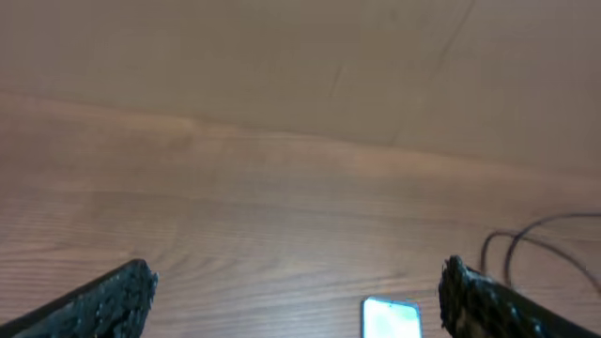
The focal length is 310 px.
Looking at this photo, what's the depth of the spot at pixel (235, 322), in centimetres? 35.7 centimetres
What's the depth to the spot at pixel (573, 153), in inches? 24.6 inches
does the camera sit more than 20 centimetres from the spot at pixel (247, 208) Yes
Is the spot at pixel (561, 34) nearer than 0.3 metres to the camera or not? No
